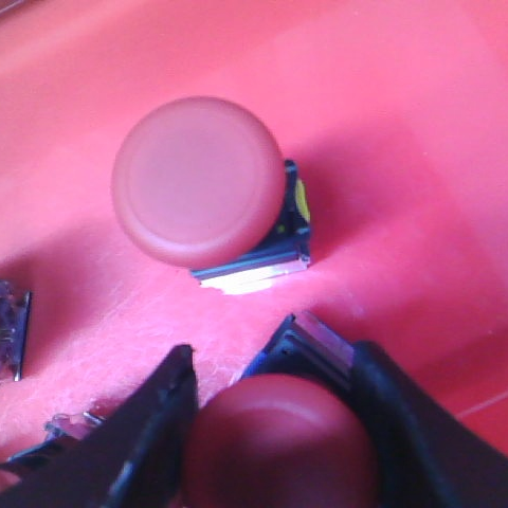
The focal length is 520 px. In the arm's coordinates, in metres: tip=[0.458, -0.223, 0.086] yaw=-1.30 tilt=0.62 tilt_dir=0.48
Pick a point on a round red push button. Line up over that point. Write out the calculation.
Round red push button: pixel (282, 446)
Going straight down, the gripper lands at: (286, 384)
Error right in the picture ≈ 0.003 m
Error up in the picture ≈ -0.009 m
Picture right, in the arm's axes = (cos(yaw), sin(yaw)) = (cos(-1.30), sin(-1.30)) = (0.267, -0.964)
Picture up, in the arm's axes = (-sin(yaw), cos(yaw)) = (0.964, 0.267)
Move = error right × picture right + error up × picture up = 0.003 × (0.267, -0.964) + (-0.009) × (0.964, 0.267) = (-0.008, -0.005) m
New position = tip + move = (0.458, -0.223) + (-0.008, -0.005) = (0.450, -0.228) m
Distance to move = √((-0.008)² + (-0.005)²) = 0.009 m
Lined up before moving (within 0.02 m)? 0.009 < 0.02, so yes
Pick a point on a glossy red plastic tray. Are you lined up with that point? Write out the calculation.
Glossy red plastic tray: pixel (446, 139)
Going straight down, the gripper lands at: (286, 384)
Error right in the picture ≈ 0.051 m
Error up in the picture ≈ 0.082 m
Picture right, in the arm's axes = (cos(yaw), sin(yaw)) = (cos(-1.30), sin(-1.30)) = (0.267, -0.964)
Picture up, in the arm's axes = (-sin(yaw), cos(yaw)) = (0.964, 0.267)
Move = error right × picture right + error up × picture up = 0.051 × (0.267, -0.964) + 0.082 × (0.964, 0.267) = (0.093, -0.027) m
New position = tip + move = (0.458, -0.223) + (0.093, -0.027) = (0.551, -0.250) m
Distance to move = √(0.093² + (-0.027)²) = 0.097 m
Lined up (within 0.02 m)? 0.097 ≥ 0.02, so no
